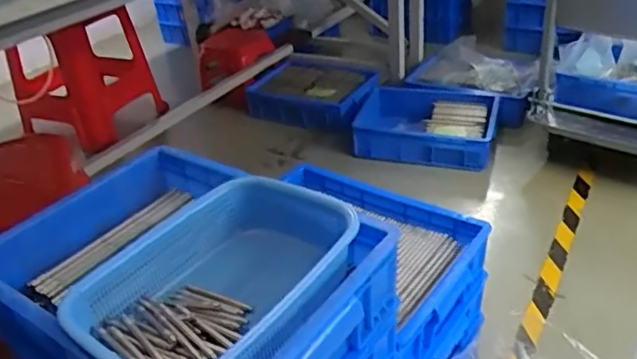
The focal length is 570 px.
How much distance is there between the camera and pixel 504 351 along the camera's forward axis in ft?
3.336

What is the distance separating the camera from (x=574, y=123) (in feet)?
5.011

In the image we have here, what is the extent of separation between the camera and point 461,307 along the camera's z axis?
92.3cm

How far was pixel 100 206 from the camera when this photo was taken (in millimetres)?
738

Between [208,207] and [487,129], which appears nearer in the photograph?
[208,207]

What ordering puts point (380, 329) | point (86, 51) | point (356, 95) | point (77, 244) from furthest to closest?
point (356, 95) > point (86, 51) > point (77, 244) > point (380, 329)

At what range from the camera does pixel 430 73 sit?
6.483 feet

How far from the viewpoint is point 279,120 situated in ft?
5.952

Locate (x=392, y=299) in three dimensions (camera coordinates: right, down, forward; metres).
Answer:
(0.086, 0.139, 0.666)

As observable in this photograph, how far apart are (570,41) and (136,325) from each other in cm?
136.4

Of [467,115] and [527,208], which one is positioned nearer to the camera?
[527,208]

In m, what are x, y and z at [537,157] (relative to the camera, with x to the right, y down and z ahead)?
(0.610, -0.060, 1.595)

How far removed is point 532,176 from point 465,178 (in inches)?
7.01

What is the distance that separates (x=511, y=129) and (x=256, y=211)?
1211 millimetres

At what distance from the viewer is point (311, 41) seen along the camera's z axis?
7.209ft

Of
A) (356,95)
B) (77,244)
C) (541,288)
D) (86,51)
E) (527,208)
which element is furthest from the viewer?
(356,95)

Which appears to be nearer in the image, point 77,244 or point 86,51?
point 77,244

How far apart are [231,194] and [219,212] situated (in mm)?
27

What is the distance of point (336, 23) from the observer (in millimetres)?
2483

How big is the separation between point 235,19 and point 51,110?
2.390 feet

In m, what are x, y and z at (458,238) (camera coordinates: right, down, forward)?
(0.231, 0.097, 0.943)

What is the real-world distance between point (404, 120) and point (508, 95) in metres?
0.324

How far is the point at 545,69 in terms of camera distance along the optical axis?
160.8 cm
